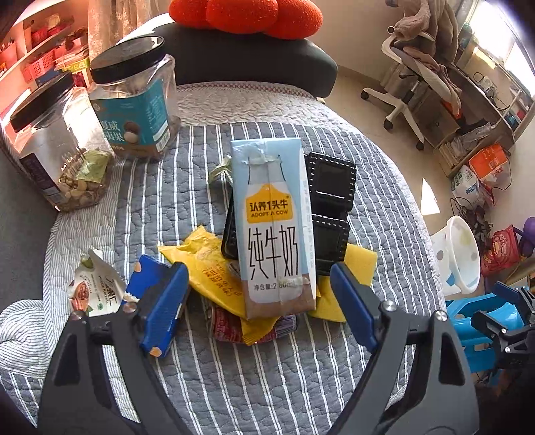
**Question:** If you edit the photo so the yellow wrapper located at (207, 264) and the torn white nut packet located at (97, 291) trade places, would the torn white nut packet located at (97, 291) then be on the left or right of the yellow wrapper located at (207, 264)?
**Answer:** right

**Question:** If this photo were rotated a full 360 degrees, would the yellow sponge end up to the left or right of the red wrapper located at (227, 328)?
**Answer:** right

**Question:** If the gripper were lined up over the red wrapper located at (227, 328) but meant to reach the torn white nut packet located at (97, 291), which way should it shift in the image, right or left?
**Answer:** left

**Question:** A robot computes the horizontal offset from the yellow sponge to the blue packet located at (146, 271) in image pixels, with x increasing rightward. Is that offset positive or negative?
**Answer:** negative

